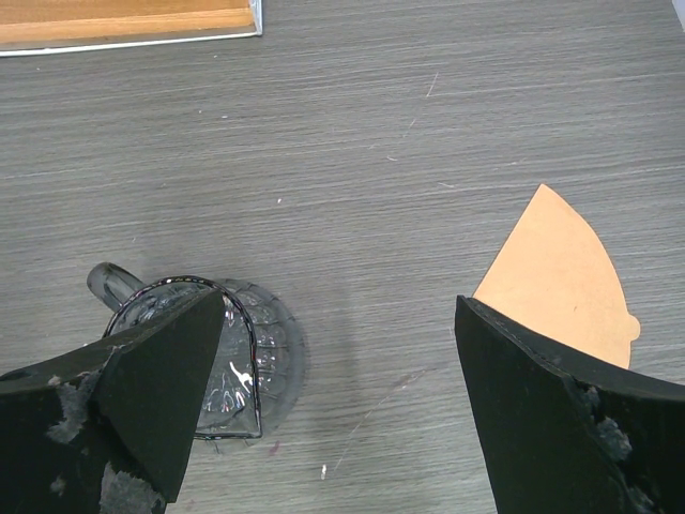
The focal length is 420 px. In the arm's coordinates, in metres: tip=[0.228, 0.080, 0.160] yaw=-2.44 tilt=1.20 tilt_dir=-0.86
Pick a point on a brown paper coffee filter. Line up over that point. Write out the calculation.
Brown paper coffee filter: pixel (550, 278)
Spot straight below the gripper: (349, 351)
Error right in the image ≈ 0.147 m
Error up in the image ≈ 0.052 m
Image right, in the arm's axes = (cos(yaw), sin(yaw)) = (cos(-2.44), sin(-2.44)) = (-0.764, -0.645)
Image up, in the arm's axes = (-sin(yaw), cos(yaw)) = (0.645, -0.764)
Move = error right × image right + error up × image up = 0.147 × (-0.764, -0.645) + 0.052 × (0.645, -0.764) = (-0.079, -0.135) m
Target = tip + move = (0.228, 0.080) + (-0.079, -0.135) = (0.149, -0.055) m
Distance to move = √((-0.079)² + (-0.135)²) = 0.156 m
Lined up already (within 0.02 m)? 0.156 ≥ 0.02, so no
